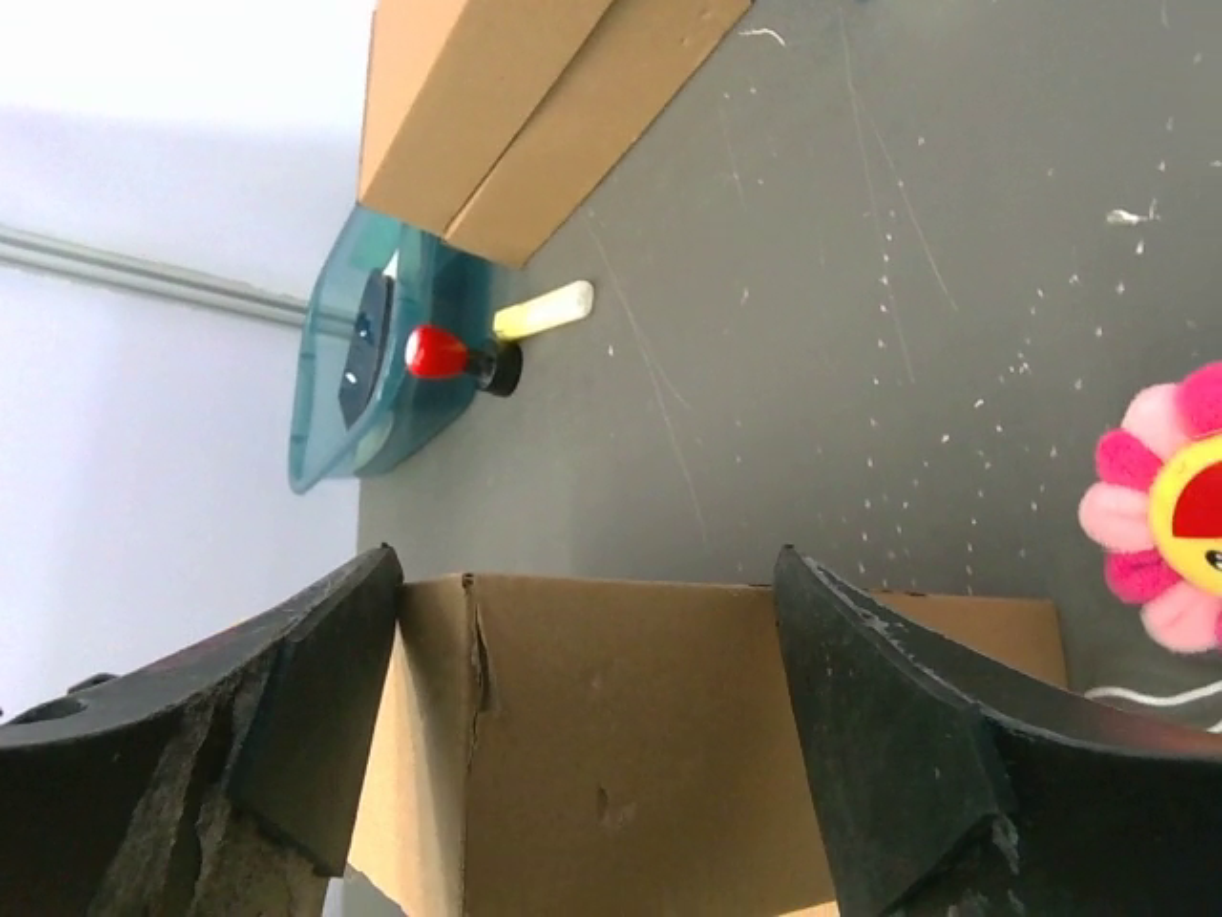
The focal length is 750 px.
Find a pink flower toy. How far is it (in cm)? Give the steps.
Position in the image: (1165, 507)
Edge pixels: (1150, 388), (1150, 635)
Size in the image = 635 - 388 = 247 px
True size: about 6.3 cm
Depth = focal length * true size / size in the image = 750 * 6.3 / 247 = 19.1 cm
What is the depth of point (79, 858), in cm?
5.8
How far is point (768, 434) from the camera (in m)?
0.322
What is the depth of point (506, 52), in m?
0.392
